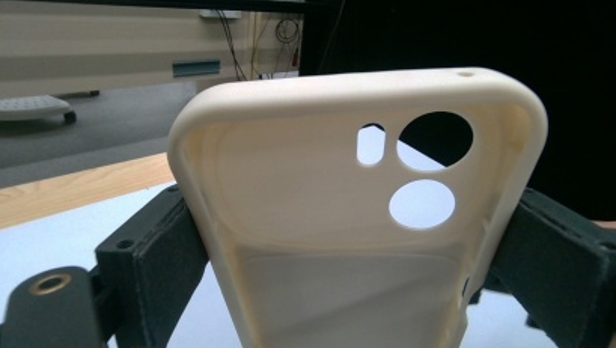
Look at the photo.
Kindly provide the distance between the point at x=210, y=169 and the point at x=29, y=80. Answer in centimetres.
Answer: Approximately 141.0 cm.
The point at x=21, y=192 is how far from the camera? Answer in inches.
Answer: Around 14.2 in.
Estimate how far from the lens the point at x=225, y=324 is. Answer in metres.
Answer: 0.252 m, roughly.
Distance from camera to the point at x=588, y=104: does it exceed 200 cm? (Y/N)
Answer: N
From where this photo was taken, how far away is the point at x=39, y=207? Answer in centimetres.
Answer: It's about 34.6 cm away.
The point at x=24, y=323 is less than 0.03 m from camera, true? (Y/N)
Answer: N
